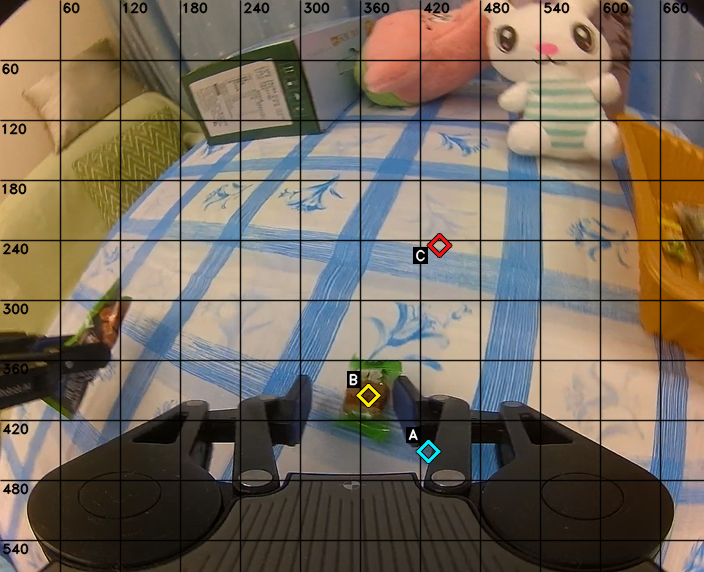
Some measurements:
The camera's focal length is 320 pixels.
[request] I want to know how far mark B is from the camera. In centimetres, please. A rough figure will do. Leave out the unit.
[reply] 16
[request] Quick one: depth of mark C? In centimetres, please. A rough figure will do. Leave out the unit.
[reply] 22
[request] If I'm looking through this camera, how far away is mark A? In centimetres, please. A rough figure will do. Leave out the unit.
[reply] 15
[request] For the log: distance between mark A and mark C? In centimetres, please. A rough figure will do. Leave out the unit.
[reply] 14
